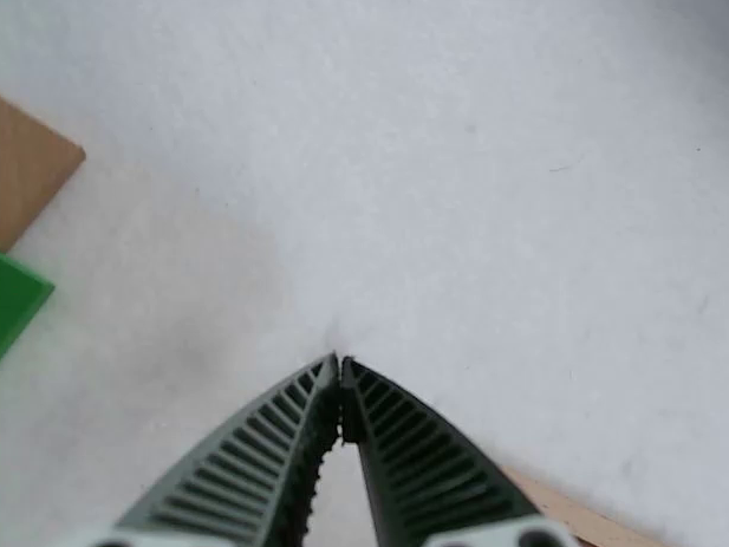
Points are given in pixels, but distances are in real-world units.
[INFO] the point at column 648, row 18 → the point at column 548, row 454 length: 19 cm
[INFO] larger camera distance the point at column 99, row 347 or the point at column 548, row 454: the point at column 548, row 454
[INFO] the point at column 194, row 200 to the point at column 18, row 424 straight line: 8 cm
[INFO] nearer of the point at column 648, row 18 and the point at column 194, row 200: the point at column 194, row 200
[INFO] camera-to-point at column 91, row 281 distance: 15 cm
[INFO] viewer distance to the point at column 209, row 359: 16 cm
